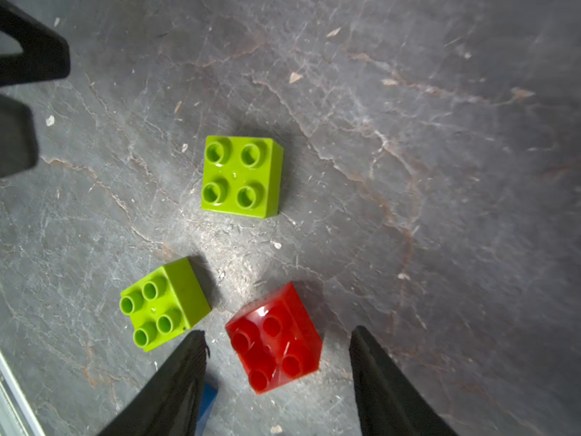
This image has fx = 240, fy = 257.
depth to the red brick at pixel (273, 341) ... 102 mm.
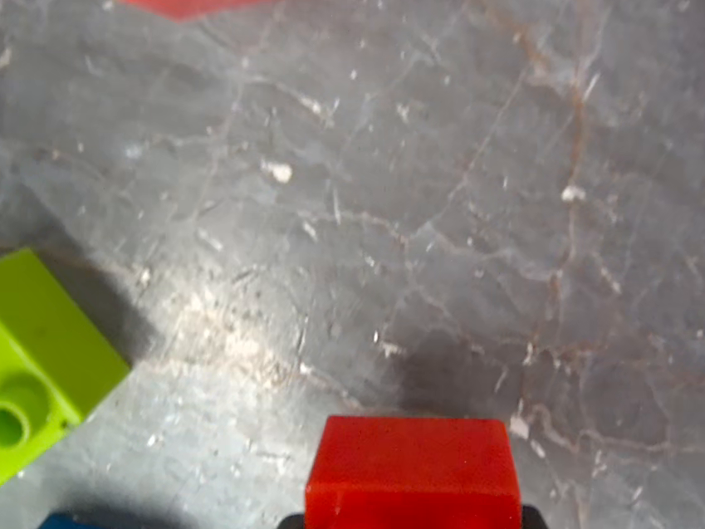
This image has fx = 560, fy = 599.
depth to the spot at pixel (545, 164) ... 107 mm.
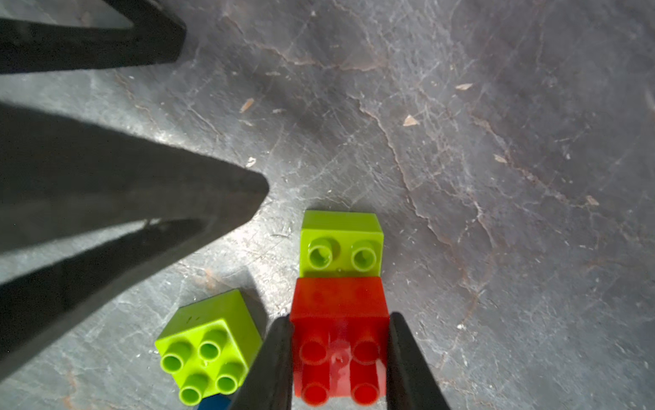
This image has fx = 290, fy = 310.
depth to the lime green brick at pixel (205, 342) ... 117 mm.
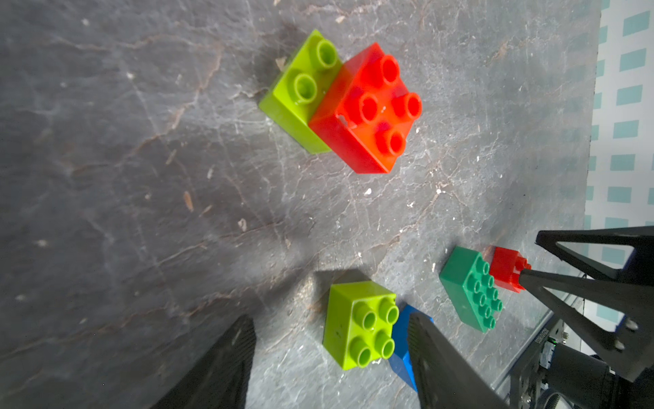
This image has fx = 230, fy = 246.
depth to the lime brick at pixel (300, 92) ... 85 mm.
